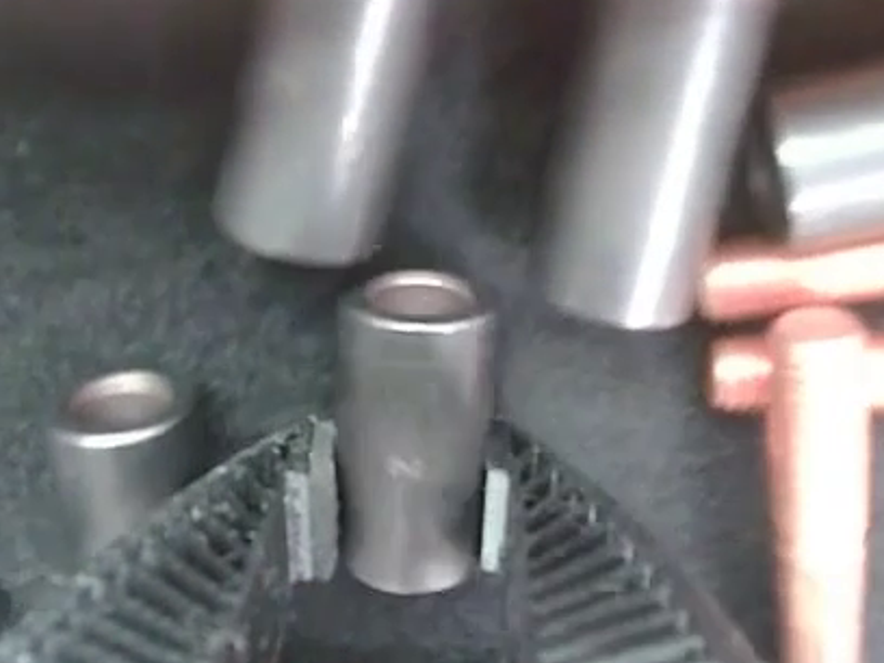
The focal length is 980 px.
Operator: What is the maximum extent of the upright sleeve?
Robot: Around 4.1 cm, longest side.
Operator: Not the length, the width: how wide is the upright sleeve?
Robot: I'd estimate 1.8 cm.
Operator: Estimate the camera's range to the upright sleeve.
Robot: Around 11.0 cm.
